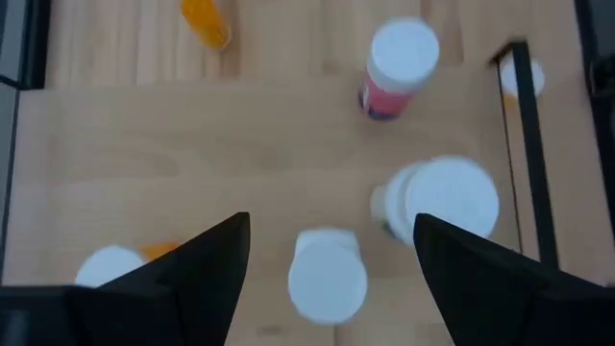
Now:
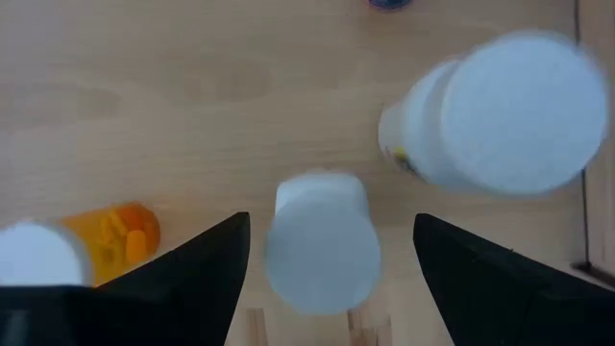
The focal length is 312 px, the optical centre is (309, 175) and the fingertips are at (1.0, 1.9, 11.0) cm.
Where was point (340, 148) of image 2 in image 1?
[342, 213]
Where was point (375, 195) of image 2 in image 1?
[365, 251]
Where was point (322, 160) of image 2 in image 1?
[327, 222]
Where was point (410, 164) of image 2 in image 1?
[391, 230]
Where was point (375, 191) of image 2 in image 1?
[366, 248]
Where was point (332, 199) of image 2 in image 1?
[335, 245]
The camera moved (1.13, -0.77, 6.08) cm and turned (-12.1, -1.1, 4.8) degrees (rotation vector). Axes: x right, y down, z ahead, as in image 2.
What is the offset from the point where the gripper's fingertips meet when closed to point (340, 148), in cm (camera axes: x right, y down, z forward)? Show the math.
In image 1: (342, 213)
Lens distortion: small
With the camera's turn undone = (342, 213) rotated by (12.1, 1.1, -4.8) degrees = (348, 144)
Parallax in x = 348 - 340 = 8 px, too small to triangulate
Depth by eye ≈ 18.1 cm
Right of the camera = (x - centre x) · depth / focal length = (340 - 309) · 18.1 / 312 = 1.8 cm
Down from the camera = (y - centre y) · depth / focal length = (148 - 175) · 18.1 / 312 = -1.6 cm
From the fingertips = (right, down, depth) - fingertips = (1.8, -1.6, 18.1) - (1.0, 1.9, 11.0) = (0.8, -3.5, 7.1) cm
Would the fingertips close on that exact spot? no
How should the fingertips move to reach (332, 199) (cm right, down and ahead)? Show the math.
In image 1: (335, 245)
Lens distortion: small
With the camera's turn undone = (335, 245) rotated by (12.1, 1.1, -4.8) degrees = (343, 176)
Parallax in y = 176 - 199 = -23 px
Pixels from centre = 176 - 175 = 1 px
Depth = (focal length · move down - pixels from centre · move ahead) / parallax = (312 · (-0.77) - 1 · 6.08) / (-23) = (-240.24 - 6.08) / (-23) = -246.32 / (-23) = 10.7 cm
Right of the camera = (x - centre x) · depth / focal length = (332 - 309) · 10.7 / 312 = 0.8 cm
Down from the camera = (y - centre y) · depth / focal length = (199 - 175) · 10.7 / 312 = 0.8 cm
From the fingertips = (right, down, depth) - fingertips = (0.8, 0.8, 10.7) - (1.0, 1.9, 11.0) = (-0.2, -1.1, -0.3) cm
Would the fingertips close on that exact spot? maybe
